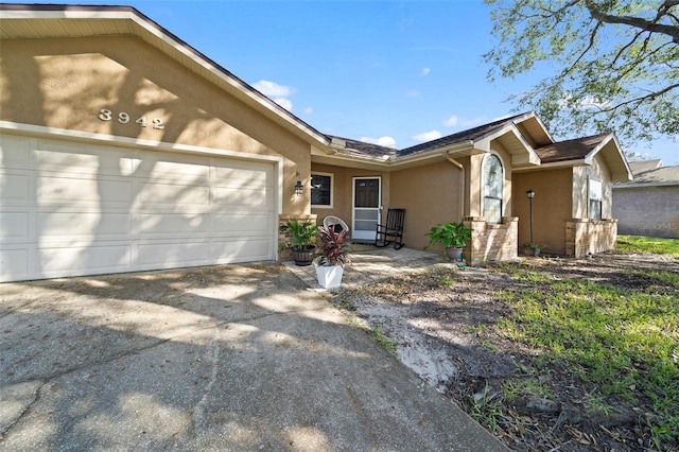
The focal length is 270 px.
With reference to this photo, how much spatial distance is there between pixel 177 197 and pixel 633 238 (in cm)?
1952

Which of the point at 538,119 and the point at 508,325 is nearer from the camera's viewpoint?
the point at 508,325

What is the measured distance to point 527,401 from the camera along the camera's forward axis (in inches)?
81.7

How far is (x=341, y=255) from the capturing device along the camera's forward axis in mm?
4520

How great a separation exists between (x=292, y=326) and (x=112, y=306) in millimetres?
2405

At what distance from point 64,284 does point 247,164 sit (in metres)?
3.63

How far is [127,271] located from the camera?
4887 mm

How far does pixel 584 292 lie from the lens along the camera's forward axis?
4.70 meters

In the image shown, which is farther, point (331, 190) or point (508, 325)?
point (331, 190)

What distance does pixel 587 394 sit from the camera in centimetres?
215

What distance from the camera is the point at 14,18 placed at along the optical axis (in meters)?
3.76

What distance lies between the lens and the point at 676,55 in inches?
347

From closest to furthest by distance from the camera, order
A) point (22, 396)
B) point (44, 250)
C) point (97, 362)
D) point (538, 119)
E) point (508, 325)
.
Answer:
point (22, 396)
point (97, 362)
point (508, 325)
point (44, 250)
point (538, 119)

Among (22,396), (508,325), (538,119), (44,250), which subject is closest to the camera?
(22,396)

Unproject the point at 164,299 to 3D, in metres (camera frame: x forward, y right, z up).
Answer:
(3.73, -2.43, -1.02)

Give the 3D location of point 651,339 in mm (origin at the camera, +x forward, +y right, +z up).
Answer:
(3045, 3542, -1281)

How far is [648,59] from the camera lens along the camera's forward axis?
9500 millimetres

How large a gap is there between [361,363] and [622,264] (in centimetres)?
895

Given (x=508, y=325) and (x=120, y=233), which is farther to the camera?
(x=120, y=233)

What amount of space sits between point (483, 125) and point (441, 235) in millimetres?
3683

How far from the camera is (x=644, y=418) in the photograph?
6.33ft

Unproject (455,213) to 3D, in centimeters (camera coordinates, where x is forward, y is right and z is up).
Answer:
(703, 304, 32)

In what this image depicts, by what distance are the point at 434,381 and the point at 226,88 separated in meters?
6.03
